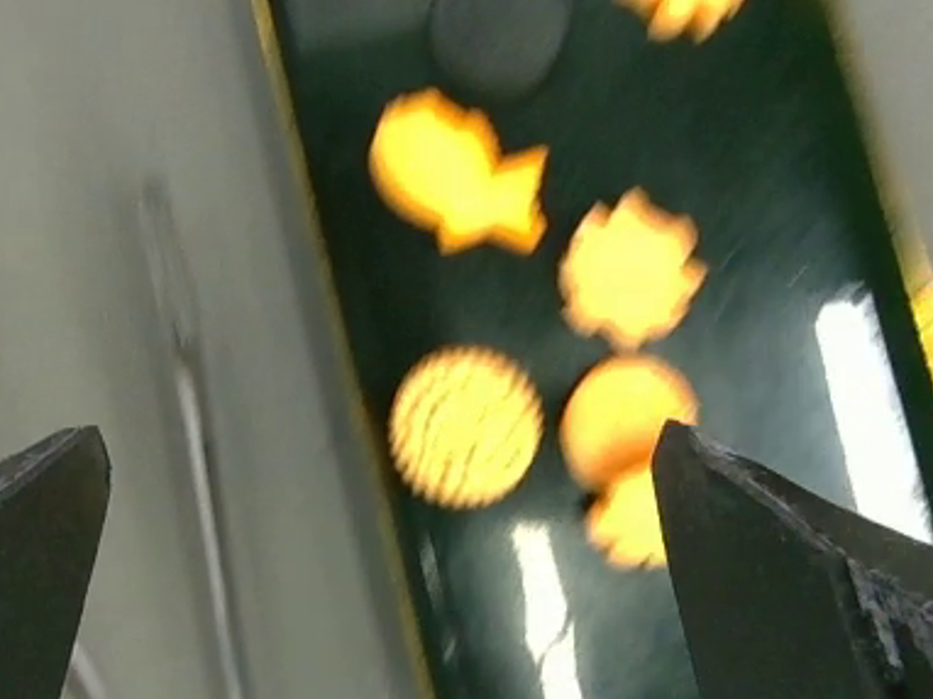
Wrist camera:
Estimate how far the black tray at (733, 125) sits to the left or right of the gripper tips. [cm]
12.0 centimeters to the right

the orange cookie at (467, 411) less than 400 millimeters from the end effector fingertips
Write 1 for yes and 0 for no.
1

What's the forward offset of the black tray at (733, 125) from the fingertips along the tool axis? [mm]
Roughly 178 millimeters

